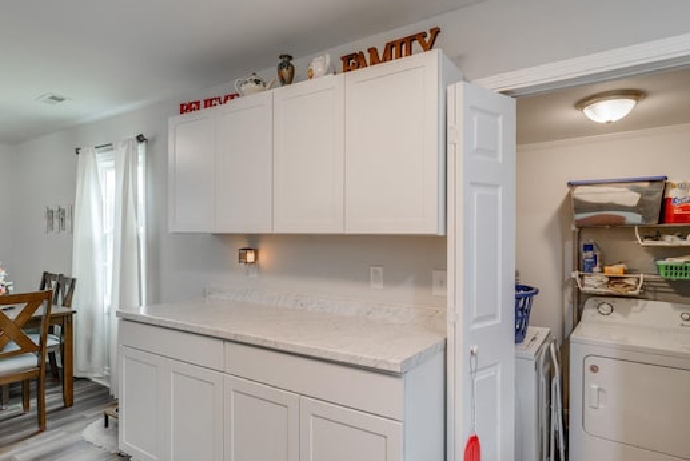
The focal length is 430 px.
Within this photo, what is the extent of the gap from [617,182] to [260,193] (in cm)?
242

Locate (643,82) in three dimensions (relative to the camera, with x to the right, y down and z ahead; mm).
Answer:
(1618, -799, 2322)

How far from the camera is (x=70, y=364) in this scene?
139 inches

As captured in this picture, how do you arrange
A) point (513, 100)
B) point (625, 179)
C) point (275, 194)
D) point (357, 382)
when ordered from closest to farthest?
point (357, 382), point (513, 100), point (275, 194), point (625, 179)

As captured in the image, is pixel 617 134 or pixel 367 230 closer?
pixel 367 230

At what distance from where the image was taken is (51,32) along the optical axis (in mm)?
2415

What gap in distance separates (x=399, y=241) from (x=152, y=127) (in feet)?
8.32

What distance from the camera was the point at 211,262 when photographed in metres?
3.25

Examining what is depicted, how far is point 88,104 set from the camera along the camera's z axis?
377 centimetres

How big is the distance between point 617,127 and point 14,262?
21.5ft

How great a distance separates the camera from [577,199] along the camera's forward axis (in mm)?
3093

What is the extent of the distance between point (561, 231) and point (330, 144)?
2.34 m

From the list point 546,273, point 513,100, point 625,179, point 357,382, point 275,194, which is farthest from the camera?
point 546,273

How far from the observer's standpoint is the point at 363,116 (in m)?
2.04

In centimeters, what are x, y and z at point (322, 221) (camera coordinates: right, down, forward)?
(-12, -5, 221)

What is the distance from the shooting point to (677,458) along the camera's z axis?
2.15 meters

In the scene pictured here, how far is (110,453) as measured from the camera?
272 cm

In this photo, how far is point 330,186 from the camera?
2.17m

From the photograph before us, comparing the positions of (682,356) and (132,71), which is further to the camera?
(132,71)

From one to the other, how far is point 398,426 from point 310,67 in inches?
71.0

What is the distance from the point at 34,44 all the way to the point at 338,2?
1.85 m

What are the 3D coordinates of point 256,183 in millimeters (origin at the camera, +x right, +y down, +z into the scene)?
(-506, -266, 2485)

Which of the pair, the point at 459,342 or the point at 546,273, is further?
the point at 546,273
